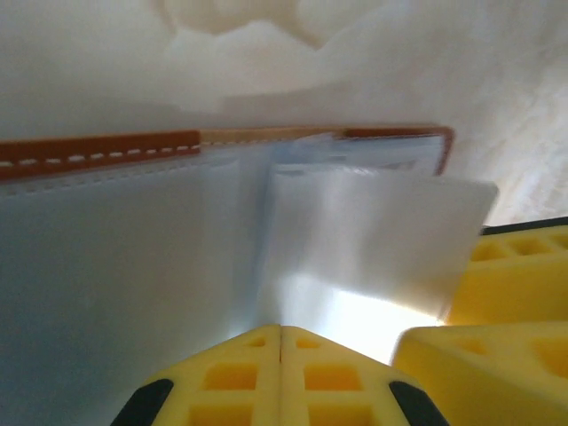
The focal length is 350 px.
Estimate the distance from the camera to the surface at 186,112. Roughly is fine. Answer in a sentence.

The camera sees the surface at 186,112 at a depth of 7 centimeters.

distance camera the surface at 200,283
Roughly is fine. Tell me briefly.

The depth of the surface at 200,283 is 9 centimeters.

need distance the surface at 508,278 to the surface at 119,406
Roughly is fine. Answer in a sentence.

From the surface at 508,278 to the surface at 119,406 it is 11 centimeters.

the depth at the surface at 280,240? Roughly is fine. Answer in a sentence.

The distance from the camera to the surface at 280,240 is 9 centimeters.

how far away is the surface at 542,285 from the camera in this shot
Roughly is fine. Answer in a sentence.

The camera is separated from the surface at 542,285 by 9 centimeters.

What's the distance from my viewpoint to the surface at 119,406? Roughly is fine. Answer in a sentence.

Looking through the camera, the surface at 119,406 is about 9 centimeters away.

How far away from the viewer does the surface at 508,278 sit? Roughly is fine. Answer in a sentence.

The surface at 508,278 lies at roughly 9 centimeters from the camera.

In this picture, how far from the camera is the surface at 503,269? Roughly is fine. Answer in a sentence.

The distance from the camera to the surface at 503,269 comes out to 9 centimeters.

